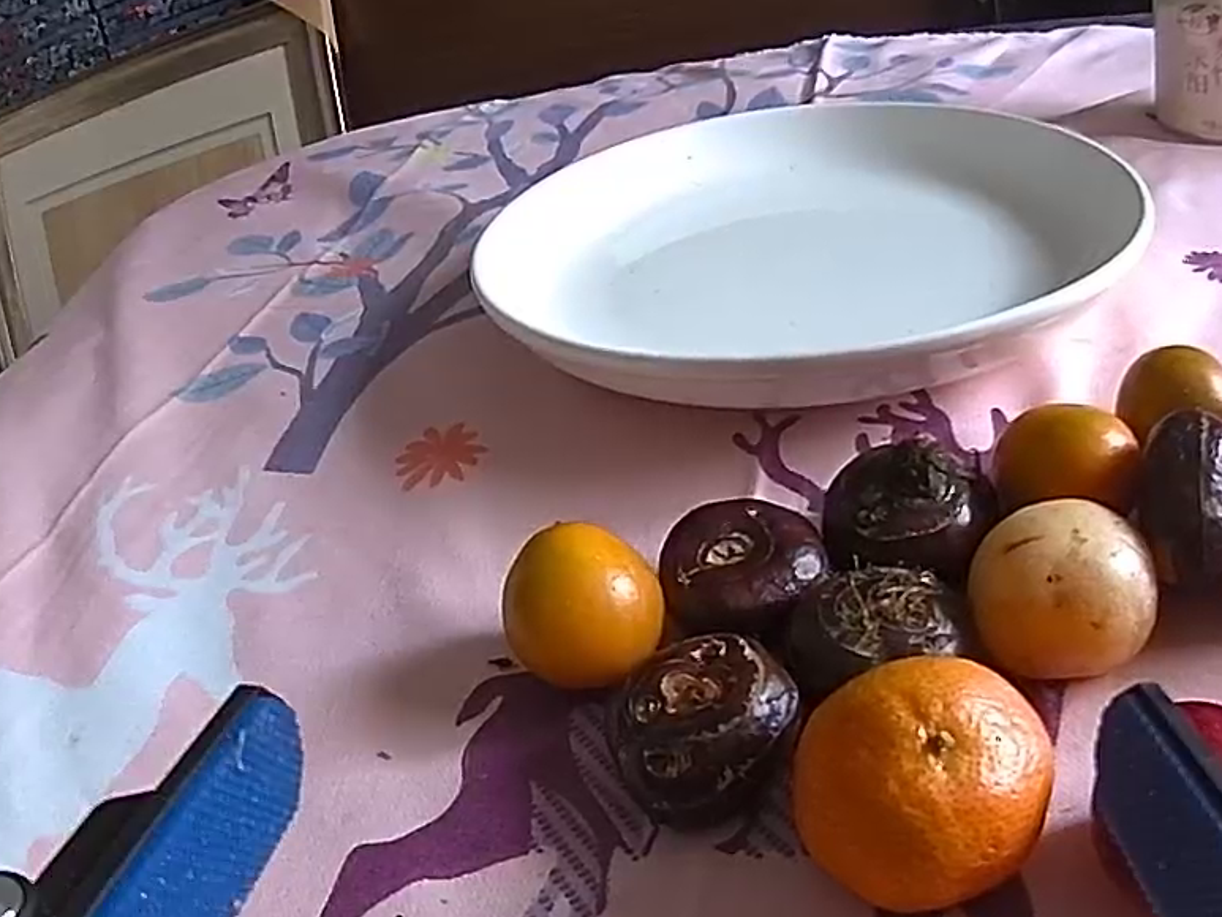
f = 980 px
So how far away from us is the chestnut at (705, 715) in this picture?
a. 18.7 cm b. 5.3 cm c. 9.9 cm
a

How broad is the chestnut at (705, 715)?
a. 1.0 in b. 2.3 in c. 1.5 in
c

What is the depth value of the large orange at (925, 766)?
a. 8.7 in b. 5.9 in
b

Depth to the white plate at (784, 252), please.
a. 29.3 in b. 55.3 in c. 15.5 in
c

